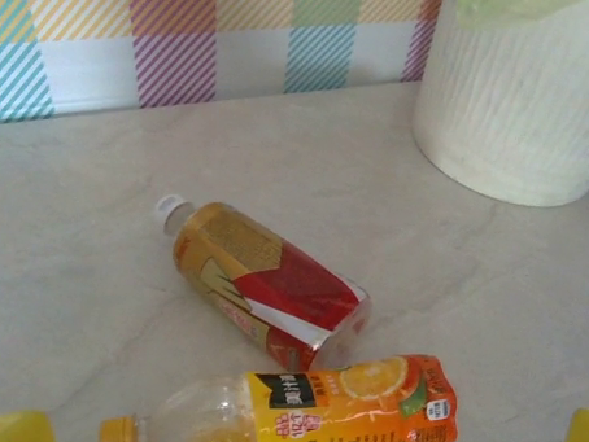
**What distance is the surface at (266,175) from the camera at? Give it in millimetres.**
513 mm

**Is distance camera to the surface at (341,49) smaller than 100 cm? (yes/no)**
yes

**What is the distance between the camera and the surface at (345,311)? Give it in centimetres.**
32.1 cm

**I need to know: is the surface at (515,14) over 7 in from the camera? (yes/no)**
yes

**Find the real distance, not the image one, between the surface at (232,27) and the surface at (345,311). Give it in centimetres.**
37.1 cm

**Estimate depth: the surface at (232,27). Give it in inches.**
22.1 in

